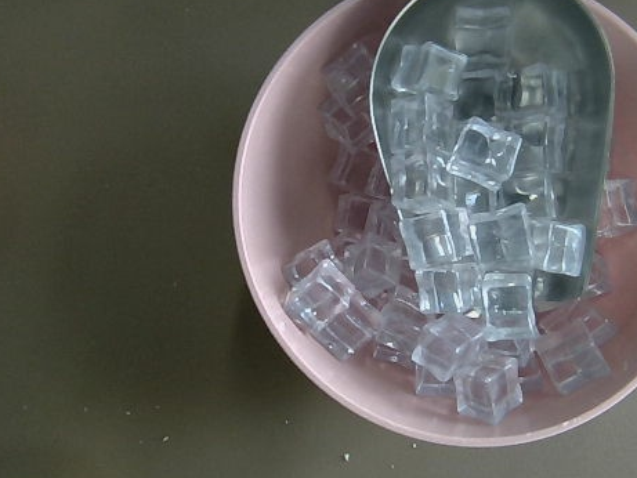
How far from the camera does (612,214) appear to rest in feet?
0.98

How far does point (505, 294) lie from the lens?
26.5 cm

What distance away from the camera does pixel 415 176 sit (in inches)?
10.72

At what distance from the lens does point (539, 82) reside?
0.897 ft

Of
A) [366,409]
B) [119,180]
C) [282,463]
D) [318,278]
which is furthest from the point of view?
[119,180]

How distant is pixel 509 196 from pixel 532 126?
0.03 metres

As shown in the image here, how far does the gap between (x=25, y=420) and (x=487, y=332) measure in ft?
0.83

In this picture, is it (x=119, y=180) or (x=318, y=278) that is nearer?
(x=318, y=278)

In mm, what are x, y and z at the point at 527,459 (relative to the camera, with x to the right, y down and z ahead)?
(114, 121, 339)

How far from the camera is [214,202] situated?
1.191 feet

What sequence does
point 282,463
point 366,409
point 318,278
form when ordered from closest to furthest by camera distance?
point 366,409 < point 318,278 < point 282,463

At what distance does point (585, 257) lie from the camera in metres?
0.27

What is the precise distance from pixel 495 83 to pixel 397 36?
0.05 meters

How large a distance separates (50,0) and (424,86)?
0.23 metres

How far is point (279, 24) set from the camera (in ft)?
1.23

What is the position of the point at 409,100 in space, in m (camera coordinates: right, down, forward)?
(0.040, -0.060, 0.277)

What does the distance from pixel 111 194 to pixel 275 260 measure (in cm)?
12.2

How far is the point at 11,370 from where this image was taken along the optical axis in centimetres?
35.6

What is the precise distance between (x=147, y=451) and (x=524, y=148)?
250 millimetres

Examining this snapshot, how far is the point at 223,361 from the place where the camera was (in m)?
0.35

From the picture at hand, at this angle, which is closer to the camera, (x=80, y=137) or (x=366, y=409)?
(x=366, y=409)

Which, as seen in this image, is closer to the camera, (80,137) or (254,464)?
(254,464)

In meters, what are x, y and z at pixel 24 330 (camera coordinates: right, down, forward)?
(-0.160, 0.050, 0.358)
